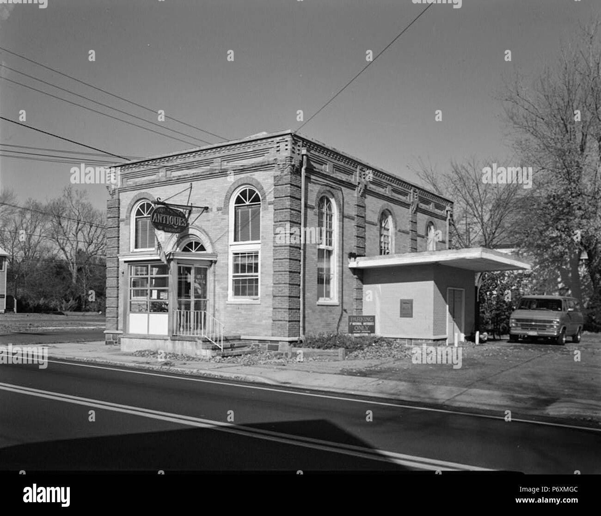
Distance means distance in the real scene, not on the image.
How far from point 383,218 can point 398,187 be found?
1867 mm

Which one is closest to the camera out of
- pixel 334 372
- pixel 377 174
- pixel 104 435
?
pixel 104 435

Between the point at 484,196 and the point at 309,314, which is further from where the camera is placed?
the point at 484,196

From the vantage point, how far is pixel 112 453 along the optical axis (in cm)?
663

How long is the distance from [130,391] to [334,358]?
7.94 meters

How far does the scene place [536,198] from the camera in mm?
30141

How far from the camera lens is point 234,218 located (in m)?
21.0

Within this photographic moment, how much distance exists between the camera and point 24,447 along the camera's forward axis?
22.3ft

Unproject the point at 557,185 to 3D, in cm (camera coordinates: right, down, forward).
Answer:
(1272, -361, 2892)

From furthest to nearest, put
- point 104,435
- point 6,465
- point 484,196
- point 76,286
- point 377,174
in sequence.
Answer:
1. point 76,286
2. point 484,196
3. point 377,174
4. point 104,435
5. point 6,465

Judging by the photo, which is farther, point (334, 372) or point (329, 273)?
point (329, 273)

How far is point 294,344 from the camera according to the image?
1938cm

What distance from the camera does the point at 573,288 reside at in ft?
105

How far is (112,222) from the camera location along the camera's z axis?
24234 mm

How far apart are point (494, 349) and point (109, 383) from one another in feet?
46.7

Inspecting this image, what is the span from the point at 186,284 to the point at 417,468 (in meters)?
15.6

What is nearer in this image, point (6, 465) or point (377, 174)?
point (6, 465)

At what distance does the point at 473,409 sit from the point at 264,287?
10312 millimetres

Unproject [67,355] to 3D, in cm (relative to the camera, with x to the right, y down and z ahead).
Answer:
(-789, 328, 1980)

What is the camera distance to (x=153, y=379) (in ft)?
45.8

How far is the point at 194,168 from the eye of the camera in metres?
21.9

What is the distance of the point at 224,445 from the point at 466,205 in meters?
28.1

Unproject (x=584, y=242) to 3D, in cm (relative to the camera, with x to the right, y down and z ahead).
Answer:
(1446, -80, 2978)
